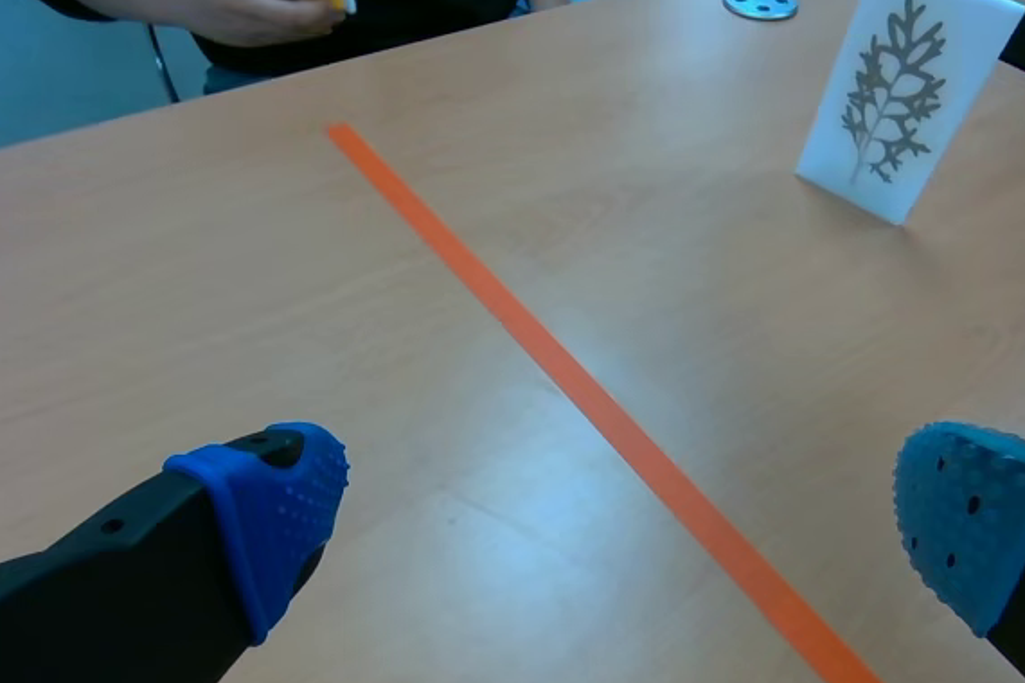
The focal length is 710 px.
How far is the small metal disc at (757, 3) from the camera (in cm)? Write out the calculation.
Actual span ≈ 7.6 cm
Endpoints: (723, 3), (797, 3)
Span in the image = 797 − 723 = 74 px
Distance = focal length × actual span / span in the image = 710 × 7.6 / 74 = 72.9 cm
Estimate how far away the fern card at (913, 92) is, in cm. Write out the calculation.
Actual span ≈ 9.0 cm
Endpoints: (838, 55), (962, 117)
Span in the image = √((962 − 838)² + (117 − 55)²) = 139 px
Distance = focal length × actual span / span in the image = 710 × 9.0 / 139 = 46.0 cm
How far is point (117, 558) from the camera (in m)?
0.07
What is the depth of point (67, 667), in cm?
6.6
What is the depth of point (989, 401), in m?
0.40
